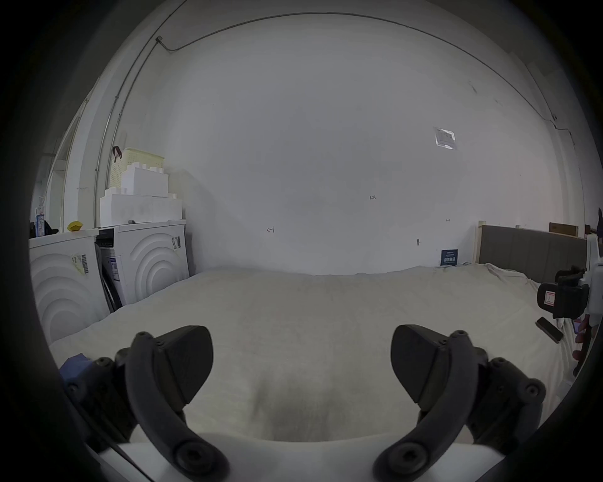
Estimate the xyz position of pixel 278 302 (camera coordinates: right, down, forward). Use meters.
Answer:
(-0.092, 0.235, 0.662)

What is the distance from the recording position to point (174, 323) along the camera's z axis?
1.444 ft

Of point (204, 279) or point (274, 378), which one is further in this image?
point (204, 279)

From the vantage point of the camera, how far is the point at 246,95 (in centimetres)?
101.2

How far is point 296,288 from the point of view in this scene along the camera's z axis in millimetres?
809

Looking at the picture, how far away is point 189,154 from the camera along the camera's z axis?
1105 millimetres

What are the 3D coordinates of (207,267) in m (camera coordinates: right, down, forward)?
(-0.703, 0.189, 1.200)

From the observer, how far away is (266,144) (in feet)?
3.454

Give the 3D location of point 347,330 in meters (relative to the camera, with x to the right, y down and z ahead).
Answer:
(0.132, 0.259, 0.469)

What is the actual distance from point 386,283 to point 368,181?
0.630 meters

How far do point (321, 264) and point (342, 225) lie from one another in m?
0.277

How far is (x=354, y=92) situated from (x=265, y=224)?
1.158m

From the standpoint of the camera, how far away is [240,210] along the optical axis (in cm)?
112.8

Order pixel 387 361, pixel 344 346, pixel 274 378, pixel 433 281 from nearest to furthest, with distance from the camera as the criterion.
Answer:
pixel 274 378
pixel 387 361
pixel 344 346
pixel 433 281

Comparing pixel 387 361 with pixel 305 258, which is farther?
pixel 305 258

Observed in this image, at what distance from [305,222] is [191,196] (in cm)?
87.3

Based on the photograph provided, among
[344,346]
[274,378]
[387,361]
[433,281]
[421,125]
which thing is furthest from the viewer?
[421,125]

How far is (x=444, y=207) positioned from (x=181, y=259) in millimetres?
1861

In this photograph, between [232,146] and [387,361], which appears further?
[232,146]

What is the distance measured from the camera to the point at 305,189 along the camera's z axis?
107.5 cm

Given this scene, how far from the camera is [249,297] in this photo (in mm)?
692

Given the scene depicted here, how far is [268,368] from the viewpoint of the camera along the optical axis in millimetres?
326

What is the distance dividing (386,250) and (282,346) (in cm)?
92.4
